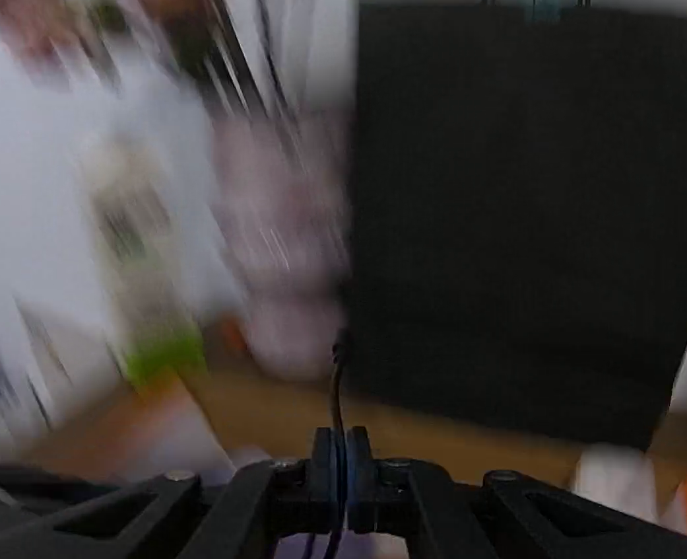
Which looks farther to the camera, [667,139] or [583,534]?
[667,139]

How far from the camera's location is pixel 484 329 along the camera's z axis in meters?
0.340

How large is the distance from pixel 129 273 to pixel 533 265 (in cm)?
30.6

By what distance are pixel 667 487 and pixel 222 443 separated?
0.966ft

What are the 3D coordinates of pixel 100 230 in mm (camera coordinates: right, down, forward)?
(-189, -41, 351)

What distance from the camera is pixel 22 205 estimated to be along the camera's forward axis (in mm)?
842

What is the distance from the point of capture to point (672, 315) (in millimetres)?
261

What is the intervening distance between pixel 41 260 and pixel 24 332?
1.105ft

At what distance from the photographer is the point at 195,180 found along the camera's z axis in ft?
1.843

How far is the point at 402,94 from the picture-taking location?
31.0cm

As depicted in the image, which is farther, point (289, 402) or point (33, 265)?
point (33, 265)

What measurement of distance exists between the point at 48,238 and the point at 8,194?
0.181 metres

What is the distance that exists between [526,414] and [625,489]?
151 millimetres

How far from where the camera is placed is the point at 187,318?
42.0cm

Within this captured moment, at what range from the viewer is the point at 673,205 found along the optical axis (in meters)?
0.240

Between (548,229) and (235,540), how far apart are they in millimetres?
281

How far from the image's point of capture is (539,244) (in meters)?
0.299

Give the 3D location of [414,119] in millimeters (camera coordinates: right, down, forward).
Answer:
(47, -106, 313)

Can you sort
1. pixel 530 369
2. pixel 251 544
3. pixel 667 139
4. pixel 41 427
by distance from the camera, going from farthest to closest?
1. pixel 41 427
2. pixel 530 369
3. pixel 667 139
4. pixel 251 544

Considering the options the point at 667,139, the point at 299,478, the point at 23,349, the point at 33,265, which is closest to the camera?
the point at 299,478

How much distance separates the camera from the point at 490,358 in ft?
1.128

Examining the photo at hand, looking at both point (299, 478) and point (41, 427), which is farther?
point (41, 427)

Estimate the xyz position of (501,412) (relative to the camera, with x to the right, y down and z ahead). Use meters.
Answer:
(0.121, 0.099, 0.351)
